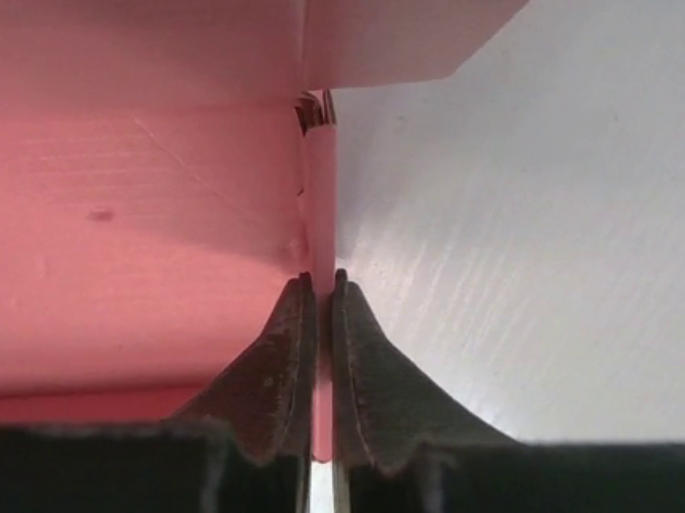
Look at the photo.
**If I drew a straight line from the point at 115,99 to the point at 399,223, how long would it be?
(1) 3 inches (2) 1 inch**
(1)

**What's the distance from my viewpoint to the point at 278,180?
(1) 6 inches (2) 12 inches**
(1)

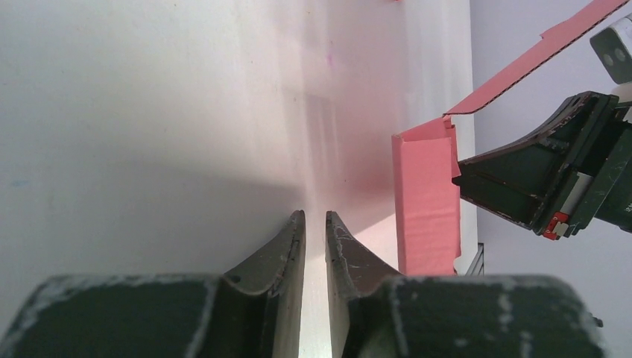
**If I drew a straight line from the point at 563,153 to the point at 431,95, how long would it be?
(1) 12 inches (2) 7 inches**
(2)

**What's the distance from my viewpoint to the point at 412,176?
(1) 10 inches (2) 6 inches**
(2)

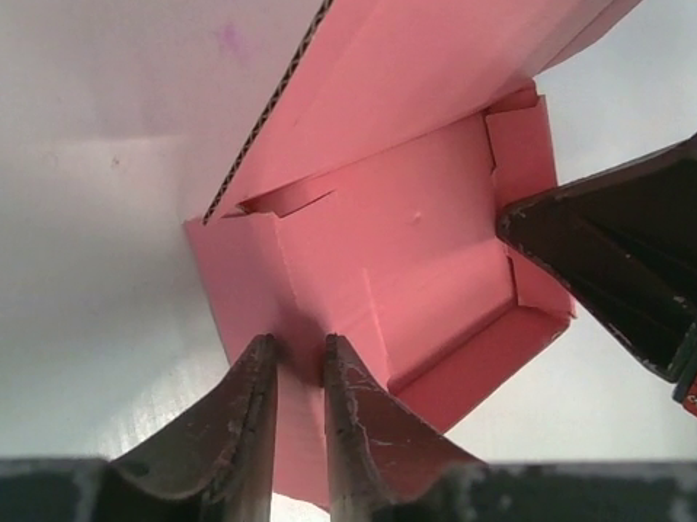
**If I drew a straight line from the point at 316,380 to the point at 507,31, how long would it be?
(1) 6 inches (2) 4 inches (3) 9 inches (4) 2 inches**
(2)

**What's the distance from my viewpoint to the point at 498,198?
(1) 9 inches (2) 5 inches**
(1)

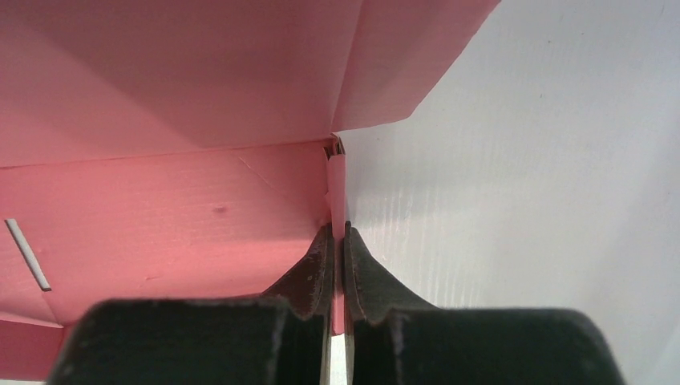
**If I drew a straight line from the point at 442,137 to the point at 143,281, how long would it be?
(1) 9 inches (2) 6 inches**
(2)

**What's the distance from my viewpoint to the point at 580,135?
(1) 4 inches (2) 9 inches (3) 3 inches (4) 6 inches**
(4)

